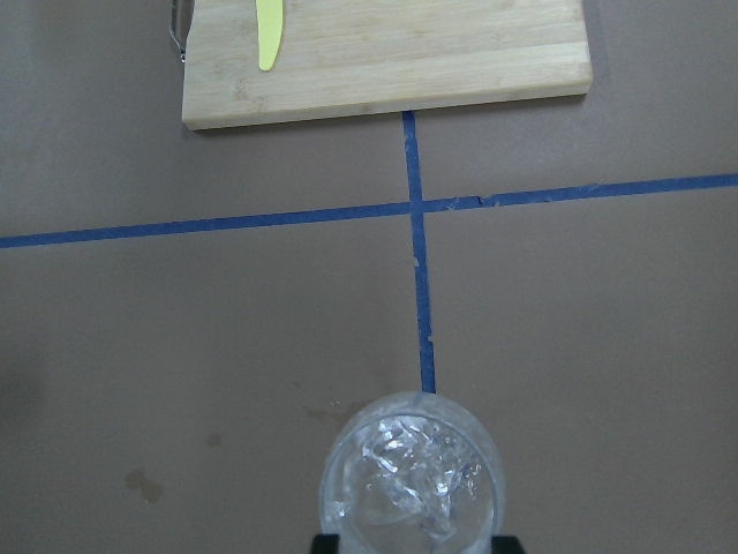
Now find how far the surface at column 313, row 125 is from the surface at column 345, row 135. No need to be exact. Use a full sentence. The estimated distance from the surface at column 313, row 125 to the surface at column 345, row 135 is 3 centimeters.
Say the depth of the surface at column 314, row 161. No need to be exact. Use a full sentence. The camera depth at the surface at column 314, row 161 is 44 centimeters.
The surface at column 313, row 125 — depth? No need to be exact. Use a full sentence. The camera depth at the surface at column 313, row 125 is 45 centimeters.
How far is the surface at column 142, row 471 from where the picture was taken? No need to be exact. Use a full sentence. The surface at column 142, row 471 is at a depth of 40 centimeters.
Depth estimate for the surface at column 345, row 135, please. No need to be exact. Use a full sentence. The surface at column 345, row 135 sits 44 centimeters from the camera.
Between the surface at column 314, row 161 and the surface at column 16, row 249, what's the distance? No need to be exact. Use a full sentence. distance from the surface at column 314, row 161 to the surface at column 16, row 249 is roughly 27 centimeters
What depth would a depth sensor at the camera report for the surface at column 367, row 211? No need to be exact. Use a full sentence. The camera's distance to the surface at column 367, row 211 comes out to 42 centimeters.
